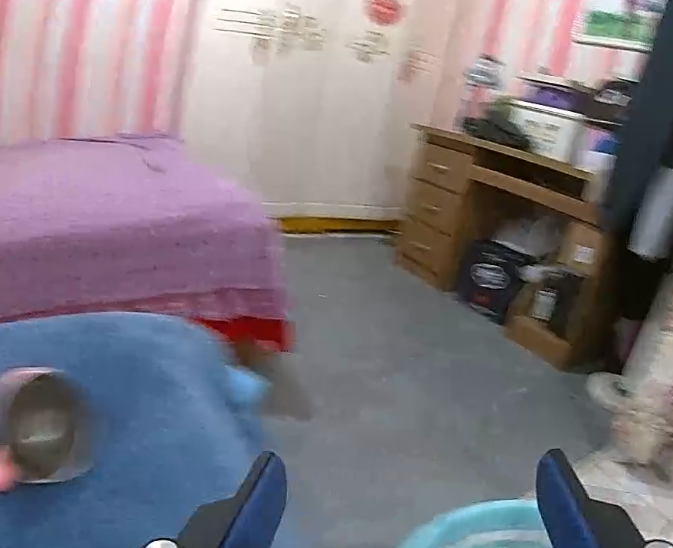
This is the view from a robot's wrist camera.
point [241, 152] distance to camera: 2.4 m
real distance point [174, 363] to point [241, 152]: 2.1 m
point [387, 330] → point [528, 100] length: 1.3 m
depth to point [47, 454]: 0.3 m
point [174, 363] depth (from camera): 0.4 m
